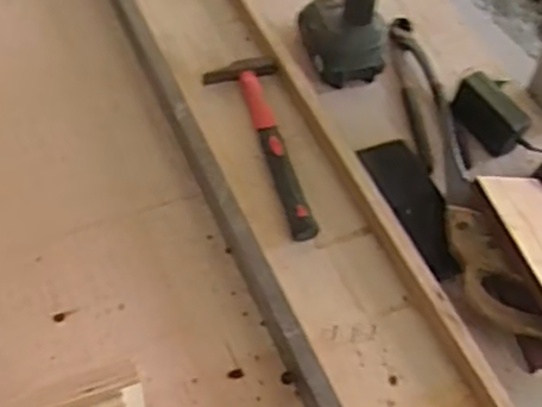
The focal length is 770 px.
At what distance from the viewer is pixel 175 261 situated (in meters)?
0.748

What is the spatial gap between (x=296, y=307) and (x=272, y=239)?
7.8cm

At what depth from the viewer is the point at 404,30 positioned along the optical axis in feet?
3.183

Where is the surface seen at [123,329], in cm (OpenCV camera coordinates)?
(-13.6, 11.5, 69.9)

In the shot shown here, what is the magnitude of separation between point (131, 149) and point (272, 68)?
18.9cm

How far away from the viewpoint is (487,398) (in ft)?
2.175

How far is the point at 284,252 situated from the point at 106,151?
0.235 m

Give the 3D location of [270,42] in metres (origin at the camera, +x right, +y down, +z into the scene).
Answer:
(-0.001, -0.186, 0.894)

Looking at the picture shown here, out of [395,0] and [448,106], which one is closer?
[448,106]

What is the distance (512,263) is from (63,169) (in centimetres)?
46.2

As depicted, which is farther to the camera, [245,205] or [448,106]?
[448,106]

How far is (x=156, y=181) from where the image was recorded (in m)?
0.805

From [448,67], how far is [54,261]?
1.717 feet

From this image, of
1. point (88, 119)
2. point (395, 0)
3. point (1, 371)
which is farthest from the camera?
point (395, 0)

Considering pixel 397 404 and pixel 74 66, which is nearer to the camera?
pixel 397 404

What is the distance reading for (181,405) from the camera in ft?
2.165

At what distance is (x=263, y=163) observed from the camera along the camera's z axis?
2.629 feet

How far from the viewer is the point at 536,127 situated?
0.924 meters

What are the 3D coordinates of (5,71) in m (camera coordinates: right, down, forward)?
(-0.310, -0.154, 0.887)

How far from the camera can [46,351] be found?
676 millimetres

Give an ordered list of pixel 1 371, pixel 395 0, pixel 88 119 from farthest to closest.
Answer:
pixel 395 0 > pixel 88 119 > pixel 1 371

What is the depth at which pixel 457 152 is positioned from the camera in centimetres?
86.5

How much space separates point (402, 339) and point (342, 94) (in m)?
0.326
